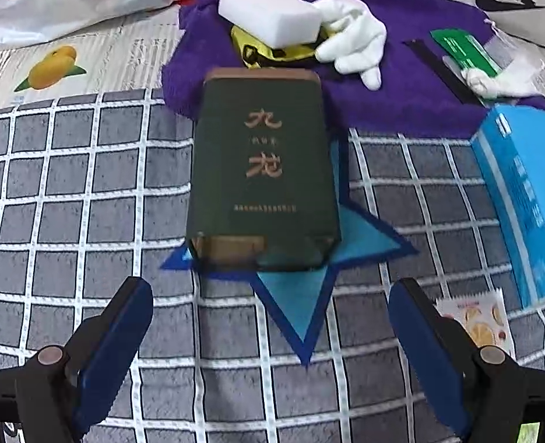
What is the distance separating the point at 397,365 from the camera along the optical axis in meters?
0.202

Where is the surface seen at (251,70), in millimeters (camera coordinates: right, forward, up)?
(-14, 221, 99)

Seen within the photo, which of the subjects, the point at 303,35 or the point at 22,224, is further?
the point at 303,35

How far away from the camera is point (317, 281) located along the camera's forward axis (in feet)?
0.743

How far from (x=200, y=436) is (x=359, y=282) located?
5.38 inches

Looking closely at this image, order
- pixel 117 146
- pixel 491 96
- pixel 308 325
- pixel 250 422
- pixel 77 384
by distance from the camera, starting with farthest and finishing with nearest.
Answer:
pixel 491 96 → pixel 117 146 → pixel 308 325 → pixel 250 422 → pixel 77 384

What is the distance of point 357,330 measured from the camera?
21.2 cm

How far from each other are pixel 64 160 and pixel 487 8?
0.516 m

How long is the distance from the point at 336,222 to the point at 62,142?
223mm

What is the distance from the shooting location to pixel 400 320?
0.352 feet

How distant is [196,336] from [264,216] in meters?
0.084

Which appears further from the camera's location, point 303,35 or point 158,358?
point 303,35

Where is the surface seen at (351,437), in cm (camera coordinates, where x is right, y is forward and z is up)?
(4.6, 18.3, -13.0)

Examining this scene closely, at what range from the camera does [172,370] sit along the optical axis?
0.621ft

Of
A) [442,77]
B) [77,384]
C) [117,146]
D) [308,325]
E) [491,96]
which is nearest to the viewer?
[77,384]

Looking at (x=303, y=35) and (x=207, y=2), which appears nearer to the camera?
(x=303, y=35)

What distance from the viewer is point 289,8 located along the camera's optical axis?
0.246 meters

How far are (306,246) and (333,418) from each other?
0.106 m

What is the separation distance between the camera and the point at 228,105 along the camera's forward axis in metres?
0.207

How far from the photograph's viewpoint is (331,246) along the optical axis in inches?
7.57

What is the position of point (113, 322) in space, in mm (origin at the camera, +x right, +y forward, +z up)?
(-42, 88, -28)

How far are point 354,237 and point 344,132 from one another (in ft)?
0.291

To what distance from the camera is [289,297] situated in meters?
0.222
